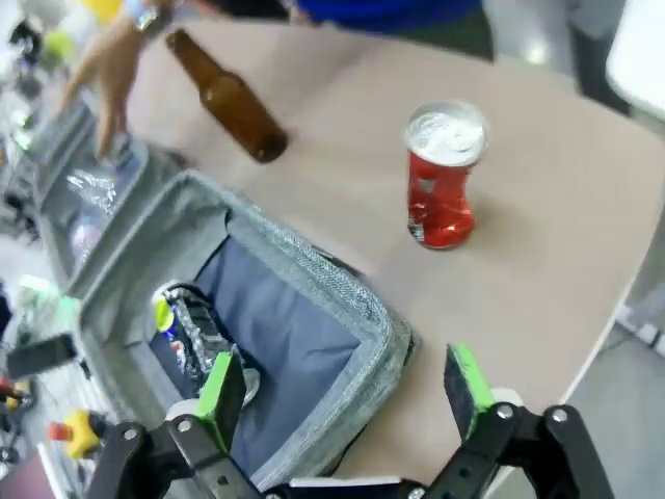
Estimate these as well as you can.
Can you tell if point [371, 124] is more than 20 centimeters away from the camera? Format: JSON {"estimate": true}
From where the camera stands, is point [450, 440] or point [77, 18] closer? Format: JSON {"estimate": "point [450, 440]"}
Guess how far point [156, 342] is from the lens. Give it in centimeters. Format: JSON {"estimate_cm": 38.1}
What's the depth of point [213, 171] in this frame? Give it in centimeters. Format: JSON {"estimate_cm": 48.3}
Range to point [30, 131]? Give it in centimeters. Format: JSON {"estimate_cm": 168.2}
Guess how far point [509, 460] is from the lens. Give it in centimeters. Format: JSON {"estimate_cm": 9.0}
